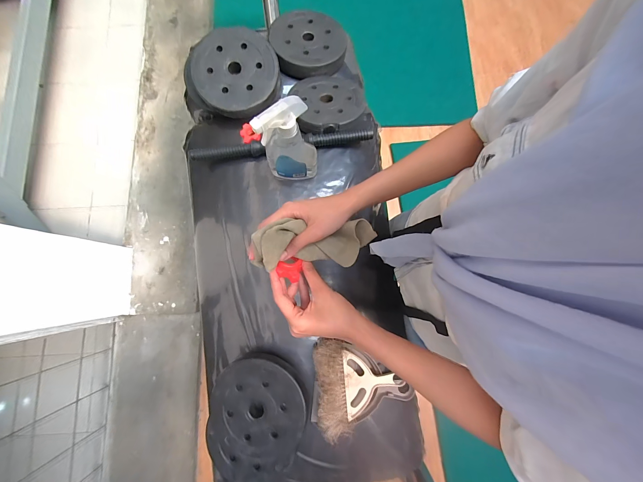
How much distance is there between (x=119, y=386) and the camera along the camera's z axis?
1.087 m

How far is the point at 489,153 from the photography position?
0.720 ft

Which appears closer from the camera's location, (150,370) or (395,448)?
(395,448)

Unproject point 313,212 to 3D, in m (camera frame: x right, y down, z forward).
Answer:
(-0.010, -0.034, 0.322)

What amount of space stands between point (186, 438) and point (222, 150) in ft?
3.892

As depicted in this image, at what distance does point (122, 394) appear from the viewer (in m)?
1.082

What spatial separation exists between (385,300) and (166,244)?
0.988 m

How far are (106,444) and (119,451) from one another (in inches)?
2.39

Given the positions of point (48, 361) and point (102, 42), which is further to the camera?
point (102, 42)

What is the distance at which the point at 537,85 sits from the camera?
0.226m

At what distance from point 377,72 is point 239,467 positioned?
1775 mm

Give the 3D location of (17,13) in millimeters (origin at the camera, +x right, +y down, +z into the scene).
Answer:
(-1491, -1116, 1330)

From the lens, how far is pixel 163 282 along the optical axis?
1.136m

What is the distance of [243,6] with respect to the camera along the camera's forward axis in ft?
3.586

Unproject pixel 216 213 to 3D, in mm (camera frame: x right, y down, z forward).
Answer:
(-229, -61, 592)

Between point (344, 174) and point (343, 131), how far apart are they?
0.090 meters

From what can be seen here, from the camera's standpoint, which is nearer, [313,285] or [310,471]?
[313,285]

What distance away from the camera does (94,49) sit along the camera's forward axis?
1576 millimetres

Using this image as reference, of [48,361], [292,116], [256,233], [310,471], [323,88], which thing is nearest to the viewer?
[256,233]

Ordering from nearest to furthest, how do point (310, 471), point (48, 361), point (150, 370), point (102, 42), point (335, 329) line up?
point (335, 329)
point (310, 471)
point (150, 370)
point (48, 361)
point (102, 42)

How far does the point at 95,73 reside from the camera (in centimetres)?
160.2

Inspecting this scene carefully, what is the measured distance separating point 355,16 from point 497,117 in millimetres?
1452

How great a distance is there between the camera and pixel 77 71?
1551 millimetres
